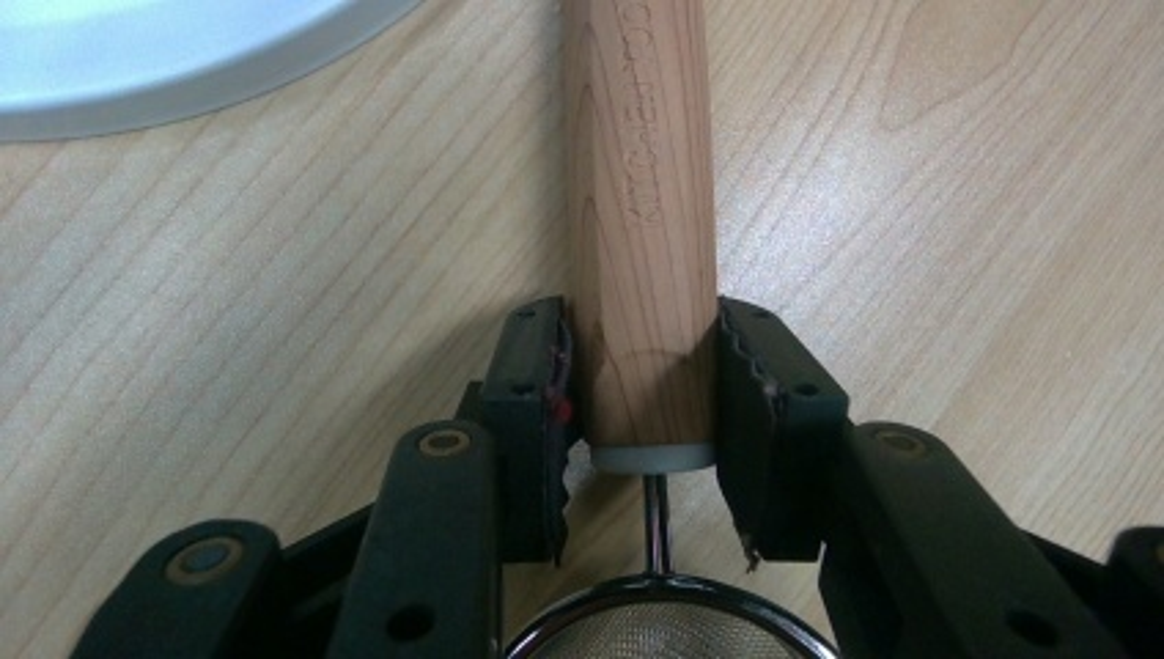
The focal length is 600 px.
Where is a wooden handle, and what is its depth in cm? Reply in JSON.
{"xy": [641, 204], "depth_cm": 8.3}
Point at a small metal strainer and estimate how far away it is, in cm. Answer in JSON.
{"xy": [657, 613], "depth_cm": 8.7}
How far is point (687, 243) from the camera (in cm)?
8.4
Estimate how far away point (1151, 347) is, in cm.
13.1
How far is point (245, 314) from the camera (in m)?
0.103
